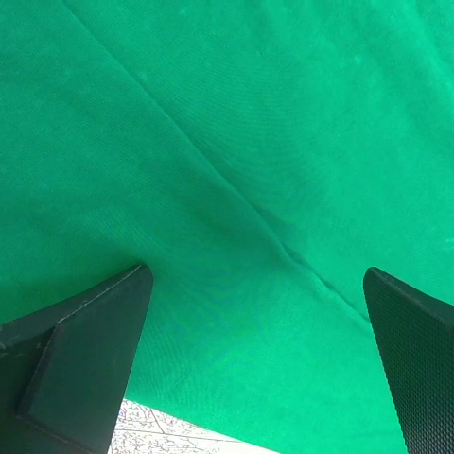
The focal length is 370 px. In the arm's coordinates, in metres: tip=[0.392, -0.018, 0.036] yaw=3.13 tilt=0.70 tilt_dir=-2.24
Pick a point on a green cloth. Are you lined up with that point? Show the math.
Green cloth: pixel (263, 150)
Going straight down, the gripper lands at: (233, 256)
Gap right in the image ~ 0.013 m
Gap up in the image ~ 0.046 m
Image right, in the arm's axes = (cos(yaw), sin(yaw)) = (cos(3.13), sin(3.13)) = (-1.000, 0.012)
Image up, in the arm's axes = (-sin(yaw), cos(yaw)) = (-0.012, -1.000)
Move = gap right * image right + gap up * image up = 0.013 * (-1.000, 0.012) + 0.046 * (-0.012, -1.000) = (-0.014, -0.046) m
New position = tip + move = (0.392, -0.018) + (-0.014, -0.046) = (0.378, -0.064) m
Distance to move = sqrt((-0.014)**2 + (-0.046)**2) = 0.048 m
Lined up (within 0.02 m)? 0.048 >= 0.02, so no
